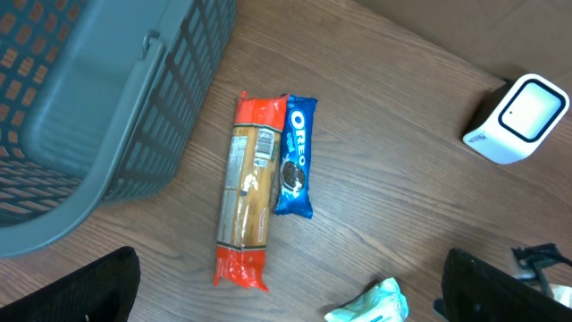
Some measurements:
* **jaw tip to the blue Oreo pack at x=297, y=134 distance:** 36.4 centimetres
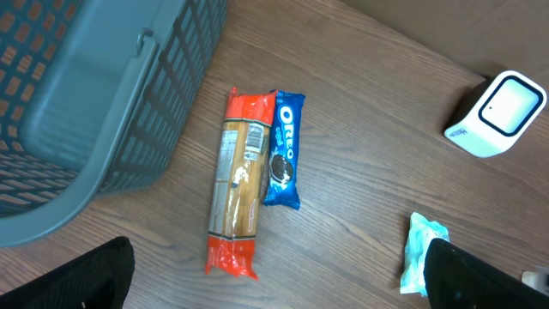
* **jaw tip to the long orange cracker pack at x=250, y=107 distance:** 36.6 centimetres
